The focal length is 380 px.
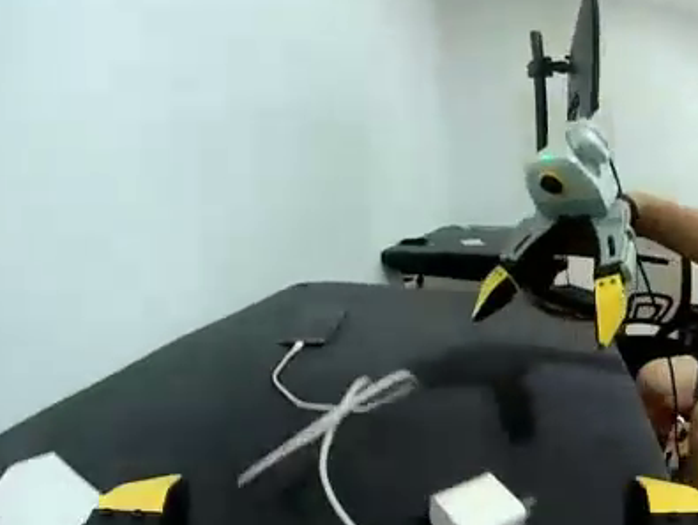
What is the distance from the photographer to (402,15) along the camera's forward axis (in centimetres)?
144.6

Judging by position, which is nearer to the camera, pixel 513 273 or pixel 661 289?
pixel 513 273

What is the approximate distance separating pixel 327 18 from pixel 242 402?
3.527 feet

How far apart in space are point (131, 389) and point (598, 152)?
580mm

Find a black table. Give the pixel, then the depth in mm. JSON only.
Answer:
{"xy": [573, 425], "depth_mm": 273}

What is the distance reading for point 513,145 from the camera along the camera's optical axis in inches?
80.12

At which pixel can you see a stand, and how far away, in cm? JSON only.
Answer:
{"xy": [587, 50], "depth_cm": 57.6}

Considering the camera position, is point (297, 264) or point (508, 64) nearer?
point (297, 264)

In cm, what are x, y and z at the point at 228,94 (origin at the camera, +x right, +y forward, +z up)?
(-25.5, 69.3, 35.1)

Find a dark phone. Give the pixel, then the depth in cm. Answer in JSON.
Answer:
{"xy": [311, 324], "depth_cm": 60.5}

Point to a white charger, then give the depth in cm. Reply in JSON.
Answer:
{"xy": [477, 515], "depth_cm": 16.6}

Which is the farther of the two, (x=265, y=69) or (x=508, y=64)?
(x=508, y=64)

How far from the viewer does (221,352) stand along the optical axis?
52.1 centimetres

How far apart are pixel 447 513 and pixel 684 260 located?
167.9 cm

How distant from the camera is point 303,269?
3.156 ft

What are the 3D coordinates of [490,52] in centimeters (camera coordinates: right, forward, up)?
(79.6, 192.2, 133.2)

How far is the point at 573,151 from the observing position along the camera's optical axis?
265 millimetres

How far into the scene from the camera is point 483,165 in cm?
211.6

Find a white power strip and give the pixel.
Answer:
(39, 506)

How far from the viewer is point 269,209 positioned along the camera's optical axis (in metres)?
0.84

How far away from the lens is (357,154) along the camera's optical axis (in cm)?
119.5

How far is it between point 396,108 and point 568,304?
112.8cm
